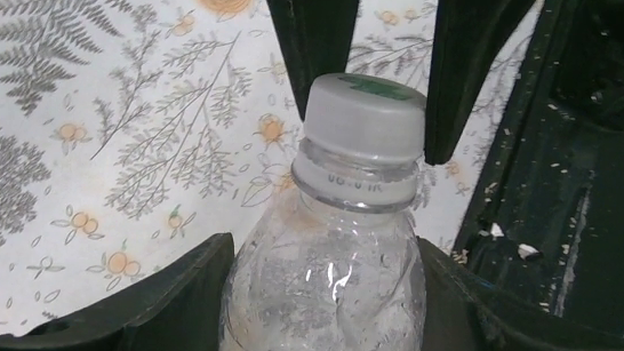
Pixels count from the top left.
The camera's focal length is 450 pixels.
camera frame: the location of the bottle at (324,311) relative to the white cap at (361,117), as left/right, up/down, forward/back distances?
0.8 centimetres to the left; 4.4 centimetres down; 1.2 centimetres forward.
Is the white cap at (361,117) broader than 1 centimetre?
Yes.
